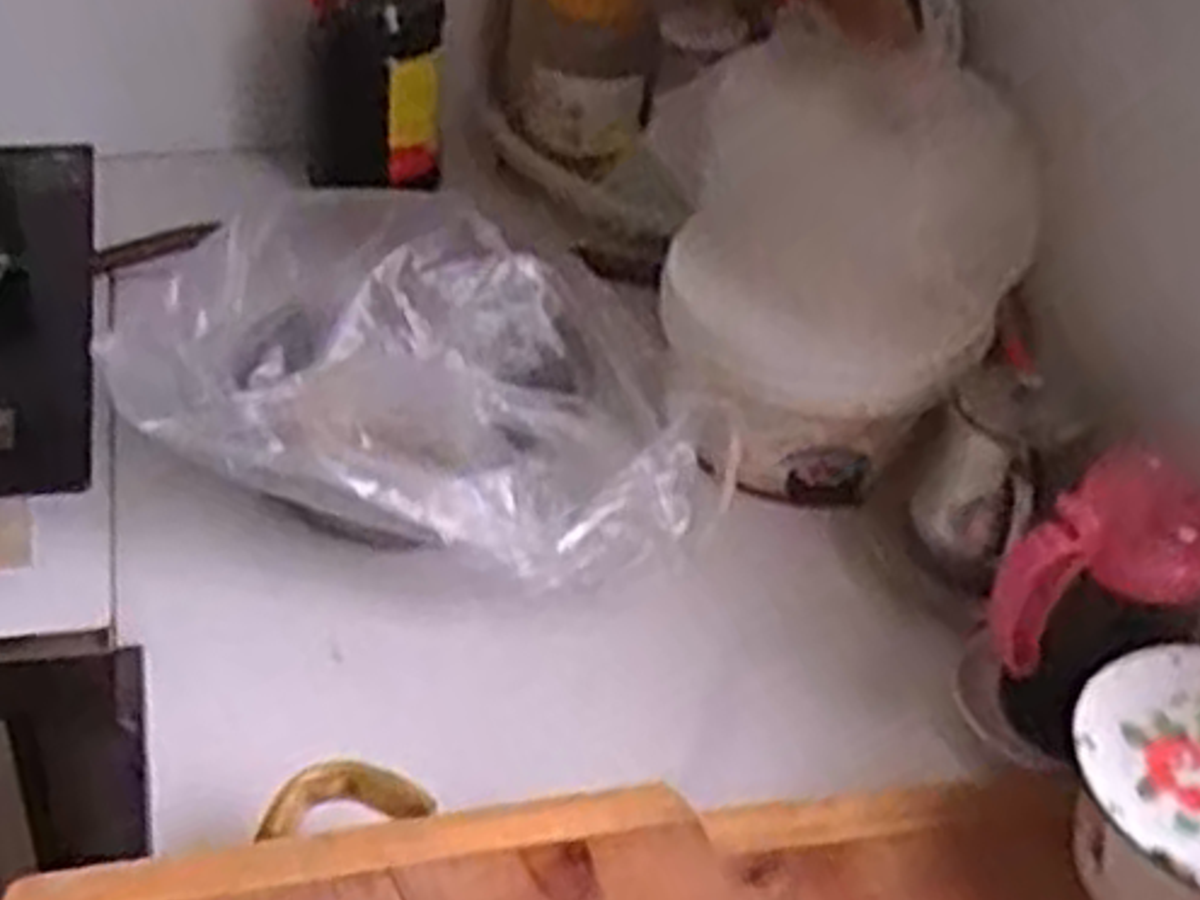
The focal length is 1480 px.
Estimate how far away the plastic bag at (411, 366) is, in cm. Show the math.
Edges: (154, 266), (726, 504)
Physical span: about 36.7 cm
Apparent span = sqrt((726 - 154)^2 + (504 - 266)^2) = 620 px
Distance = focal length * physical span / apparent span = 1480 * 36.7 / 620 = 87.6 cm
